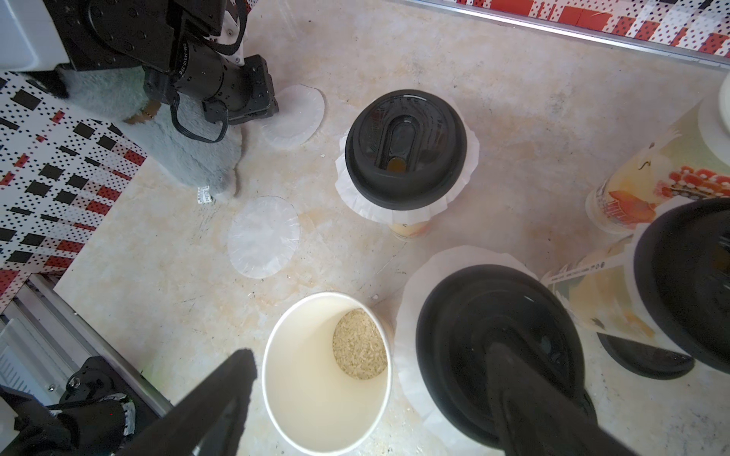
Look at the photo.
Operator: How wide does the black lid located at column 407, row 138 measure?
A. 8 centimetres
B. 14 centimetres
Robot: A
